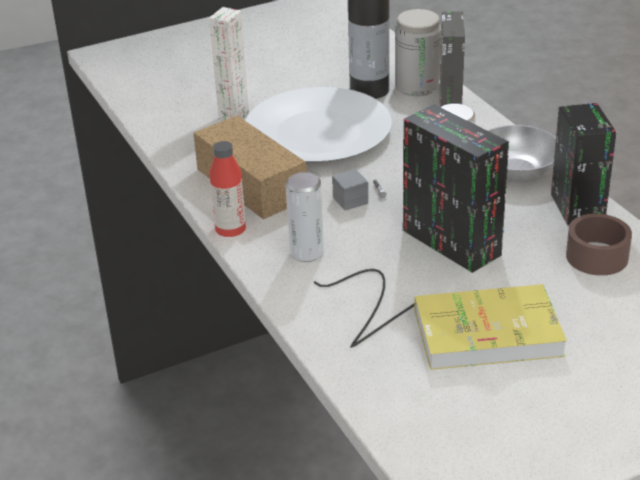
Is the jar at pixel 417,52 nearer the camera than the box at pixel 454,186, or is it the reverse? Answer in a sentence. Depth-wise, of the jar at pixel 417,52 and the box at pixel 454,186, the nearer is the box.
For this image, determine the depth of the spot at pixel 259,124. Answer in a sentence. The z-distance from the camera to the spot at pixel 259,124 is 2.16 metres.
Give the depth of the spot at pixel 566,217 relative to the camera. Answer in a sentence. From the lens, the spot at pixel 566,217 is about 1.90 metres away.
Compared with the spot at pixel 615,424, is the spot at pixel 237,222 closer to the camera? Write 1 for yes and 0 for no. 0
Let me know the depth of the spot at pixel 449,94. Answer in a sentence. Judging by eye, the spot at pixel 449,94 is 2.13 metres from the camera.
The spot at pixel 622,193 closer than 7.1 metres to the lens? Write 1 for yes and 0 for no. 1
